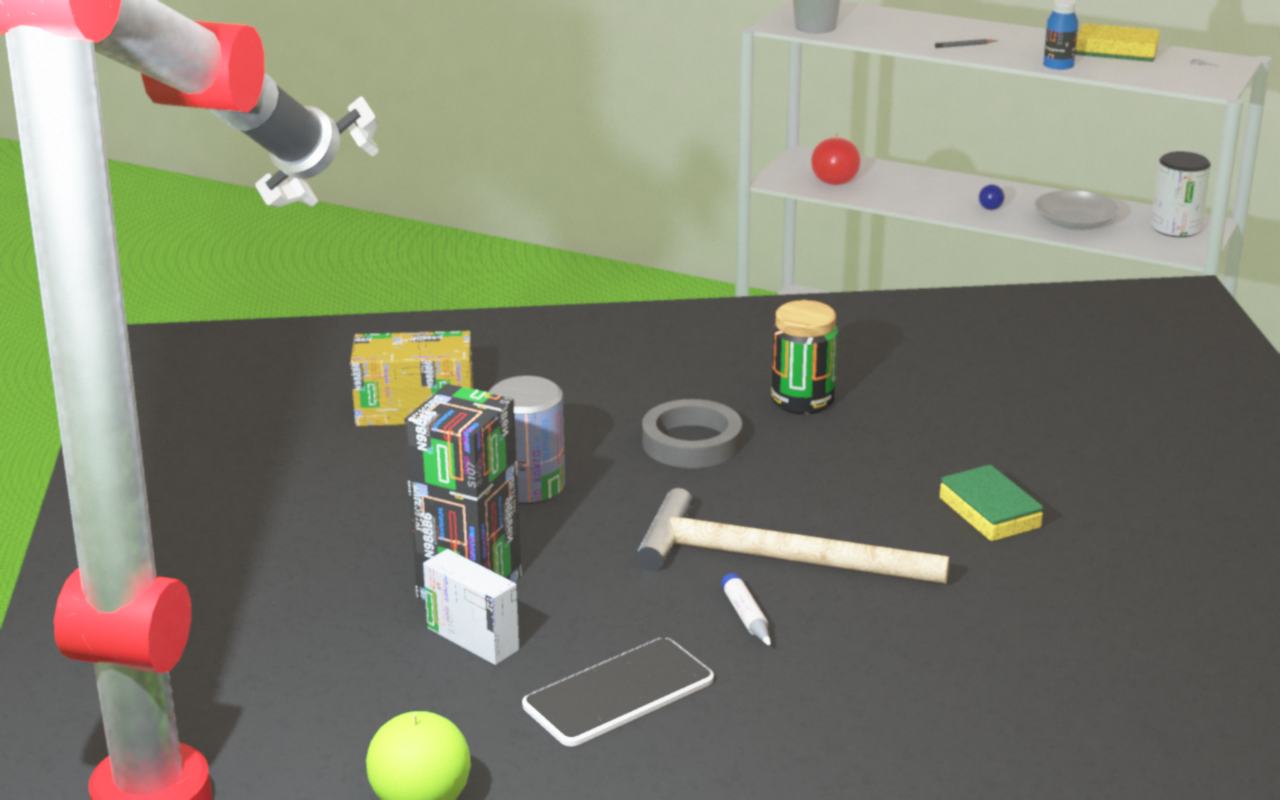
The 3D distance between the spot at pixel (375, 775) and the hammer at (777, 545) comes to 0.5 m.
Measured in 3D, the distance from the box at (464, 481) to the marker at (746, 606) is 0.3 m.
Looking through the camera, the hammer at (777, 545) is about 1.9 m away.
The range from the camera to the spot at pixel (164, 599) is 1.5 m.
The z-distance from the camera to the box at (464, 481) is 1.8 m.
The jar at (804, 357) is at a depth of 2.1 m.
